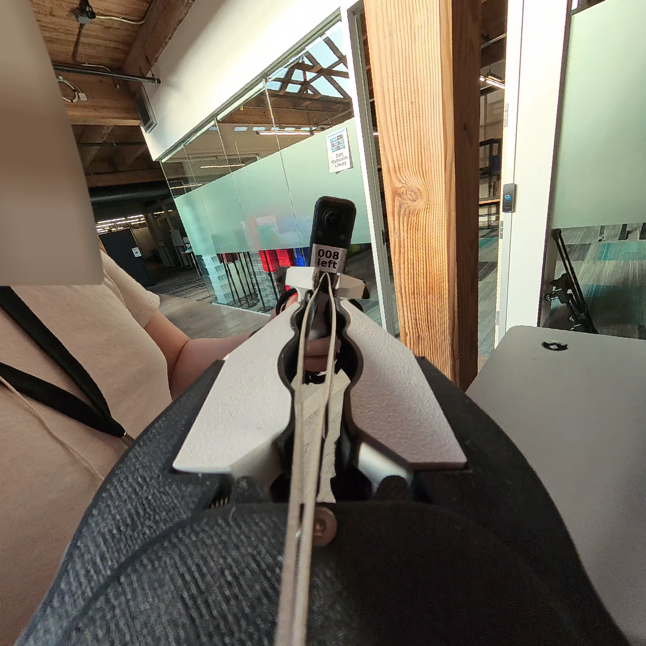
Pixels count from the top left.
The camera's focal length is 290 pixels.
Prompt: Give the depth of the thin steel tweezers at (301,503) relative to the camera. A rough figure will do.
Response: 2 inches

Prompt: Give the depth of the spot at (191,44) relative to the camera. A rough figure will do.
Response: 115 inches

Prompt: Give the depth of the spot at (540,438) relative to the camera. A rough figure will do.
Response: 13 inches

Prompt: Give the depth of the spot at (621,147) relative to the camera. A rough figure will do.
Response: 53 inches

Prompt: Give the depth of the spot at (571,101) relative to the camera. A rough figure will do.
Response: 55 inches

